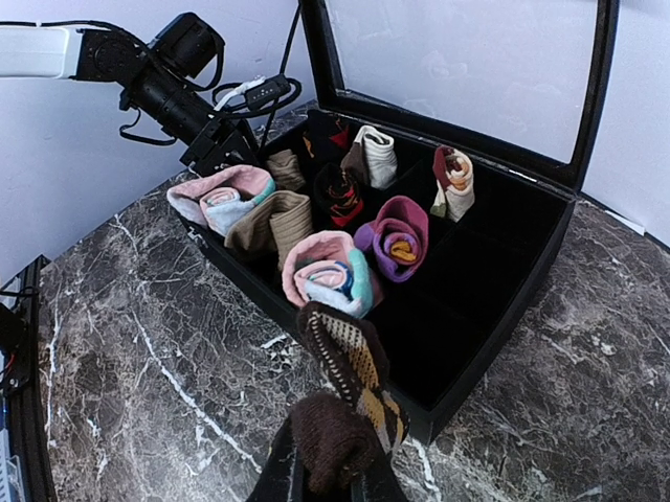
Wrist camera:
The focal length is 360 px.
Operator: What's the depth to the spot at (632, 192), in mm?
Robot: I'd say 316mm.
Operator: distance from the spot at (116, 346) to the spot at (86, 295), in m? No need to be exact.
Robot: Somewhere around 0.14m.
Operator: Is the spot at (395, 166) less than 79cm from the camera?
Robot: yes
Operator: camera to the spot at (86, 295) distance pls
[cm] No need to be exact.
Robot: It's 45cm away.
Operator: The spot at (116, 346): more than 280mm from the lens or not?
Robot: yes
